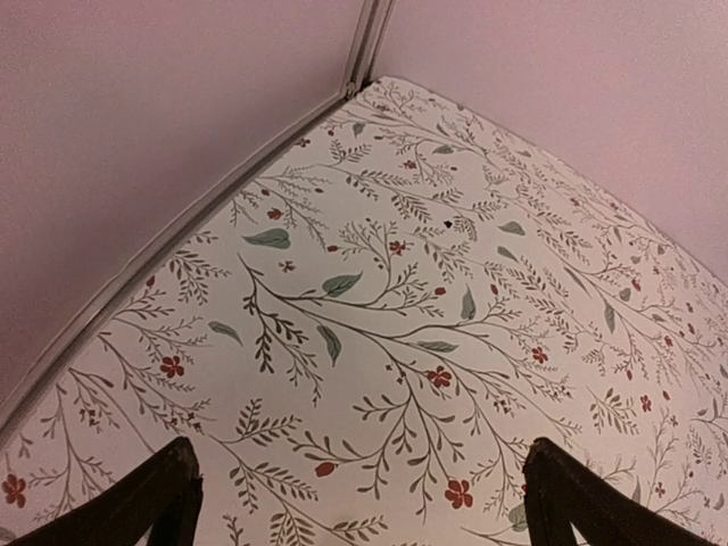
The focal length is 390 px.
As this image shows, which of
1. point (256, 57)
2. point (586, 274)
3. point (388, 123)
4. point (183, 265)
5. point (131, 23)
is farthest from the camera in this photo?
point (388, 123)

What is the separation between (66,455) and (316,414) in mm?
145

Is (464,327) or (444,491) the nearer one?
(444,491)

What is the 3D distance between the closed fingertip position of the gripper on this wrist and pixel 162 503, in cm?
5.2

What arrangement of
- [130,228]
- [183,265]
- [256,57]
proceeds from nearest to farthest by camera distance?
1. [183,265]
2. [130,228]
3. [256,57]

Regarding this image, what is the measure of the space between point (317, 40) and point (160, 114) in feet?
0.731

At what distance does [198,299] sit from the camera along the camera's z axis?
0.751 feet

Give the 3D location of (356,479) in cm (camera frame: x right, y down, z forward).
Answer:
(-0.2, 11.4, 18.8)

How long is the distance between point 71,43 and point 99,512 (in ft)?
0.668

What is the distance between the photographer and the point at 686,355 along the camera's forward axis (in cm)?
31.8

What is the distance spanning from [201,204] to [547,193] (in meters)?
0.376

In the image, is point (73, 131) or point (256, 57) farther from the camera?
point (256, 57)

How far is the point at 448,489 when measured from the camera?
0.195 metres

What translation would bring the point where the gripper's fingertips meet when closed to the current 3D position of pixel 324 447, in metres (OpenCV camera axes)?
(-0.020, 0.045, 0.102)

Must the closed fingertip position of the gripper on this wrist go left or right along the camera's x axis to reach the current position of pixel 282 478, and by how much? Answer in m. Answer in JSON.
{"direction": "left", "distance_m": 0.041}

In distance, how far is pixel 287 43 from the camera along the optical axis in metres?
0.330

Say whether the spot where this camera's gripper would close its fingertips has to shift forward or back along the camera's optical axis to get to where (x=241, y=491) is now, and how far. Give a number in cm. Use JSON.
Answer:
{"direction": "forward", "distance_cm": 7.7}

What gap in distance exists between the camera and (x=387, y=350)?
0.242 metres

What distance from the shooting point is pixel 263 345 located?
223 millimetres

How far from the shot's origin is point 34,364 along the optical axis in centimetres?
20.6

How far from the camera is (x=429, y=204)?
341mm

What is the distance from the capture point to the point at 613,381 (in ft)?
0.893

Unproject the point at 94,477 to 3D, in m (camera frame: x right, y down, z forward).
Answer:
(-0.138, 0.109, 0.148)

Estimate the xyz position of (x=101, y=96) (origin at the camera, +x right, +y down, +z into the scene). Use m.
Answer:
(-0.150, -0.099, 0.177)

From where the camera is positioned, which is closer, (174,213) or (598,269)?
(174,213)

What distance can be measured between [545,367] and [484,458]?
9.3cm

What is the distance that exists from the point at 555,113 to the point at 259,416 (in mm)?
493
